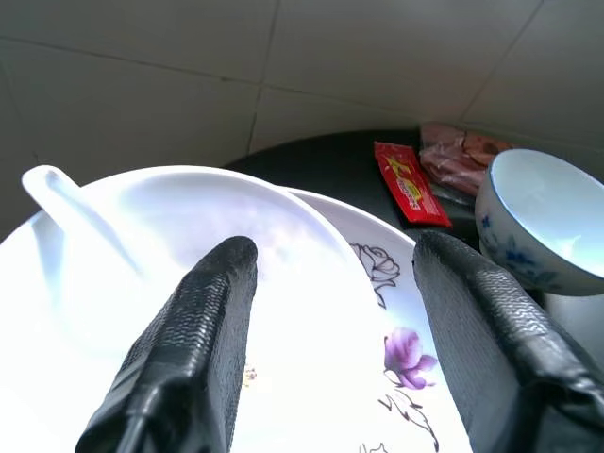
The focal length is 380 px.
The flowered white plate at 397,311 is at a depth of 0.193 m.
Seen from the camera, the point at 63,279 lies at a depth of 0.138 m.
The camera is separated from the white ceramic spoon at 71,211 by 0.138 m.
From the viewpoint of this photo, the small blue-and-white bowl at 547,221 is 0.258 m away.
